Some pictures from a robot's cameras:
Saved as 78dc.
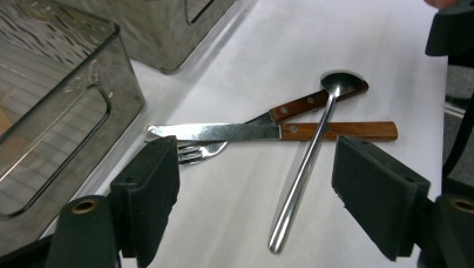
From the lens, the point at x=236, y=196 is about 7.3 inches away.
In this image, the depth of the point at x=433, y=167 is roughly 8.1 inches.
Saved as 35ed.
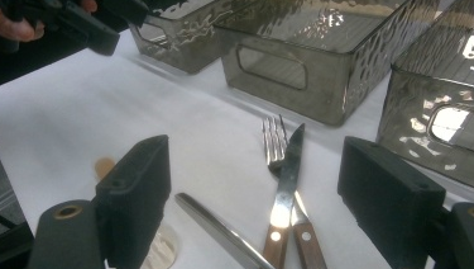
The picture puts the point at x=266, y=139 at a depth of 10.3 inches.
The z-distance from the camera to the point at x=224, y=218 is 8.2 inches.
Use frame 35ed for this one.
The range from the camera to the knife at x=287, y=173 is 8.7 inches.
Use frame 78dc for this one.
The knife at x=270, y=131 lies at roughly 8.0 inches from the camera.
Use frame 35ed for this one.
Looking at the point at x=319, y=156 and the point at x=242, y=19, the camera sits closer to the point at x=319, y=156.
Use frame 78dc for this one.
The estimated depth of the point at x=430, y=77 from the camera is 10.0 inches.
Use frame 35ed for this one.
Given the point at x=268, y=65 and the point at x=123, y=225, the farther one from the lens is the point at x=268, y=65.
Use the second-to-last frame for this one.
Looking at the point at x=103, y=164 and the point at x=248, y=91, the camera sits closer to the point at x=103, y=164.
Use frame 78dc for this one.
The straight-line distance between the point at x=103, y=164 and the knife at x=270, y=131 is 5.1 inches.
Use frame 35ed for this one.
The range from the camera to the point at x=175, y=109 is 12.6 inches.
